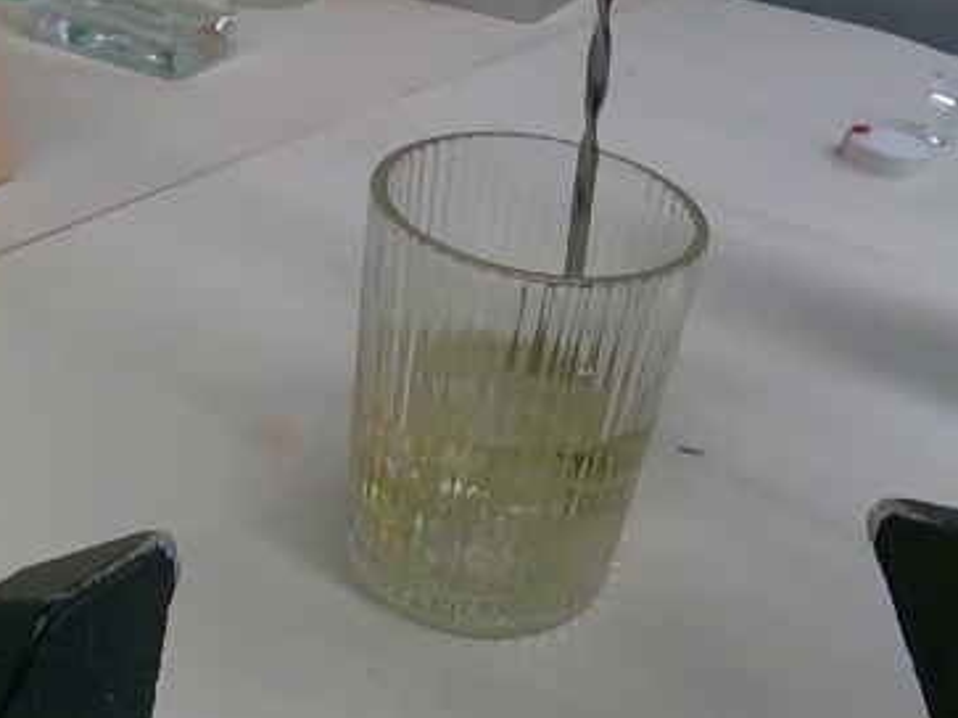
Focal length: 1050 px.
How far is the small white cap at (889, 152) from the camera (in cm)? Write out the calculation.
Real span ≈ 3.6 cm
Edges: (848, 136), (921, 165)
Span in pixels = √((921 - 848)² + (165 - 136)²) = 79 px
Distance from the camera = focal length × real span / span in pixels = 1050 × 3.6 / 79 = 47.8 cm
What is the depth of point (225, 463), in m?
0.283
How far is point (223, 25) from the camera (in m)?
0.499
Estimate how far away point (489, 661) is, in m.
0.240
